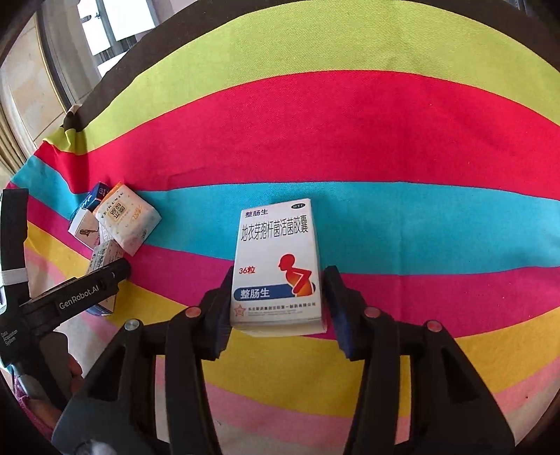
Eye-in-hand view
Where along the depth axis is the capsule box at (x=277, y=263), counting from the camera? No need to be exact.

105 millimetres.

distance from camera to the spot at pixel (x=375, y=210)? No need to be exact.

125 millimetres.

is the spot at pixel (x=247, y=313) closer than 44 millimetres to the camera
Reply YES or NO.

NO.

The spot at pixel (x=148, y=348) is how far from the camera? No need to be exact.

61 millimetres.

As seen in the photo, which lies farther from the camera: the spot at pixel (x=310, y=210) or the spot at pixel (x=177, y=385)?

The spot at pixel (x=310, y=210).

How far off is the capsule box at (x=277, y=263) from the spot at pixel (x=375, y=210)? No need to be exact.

69 millimetres.

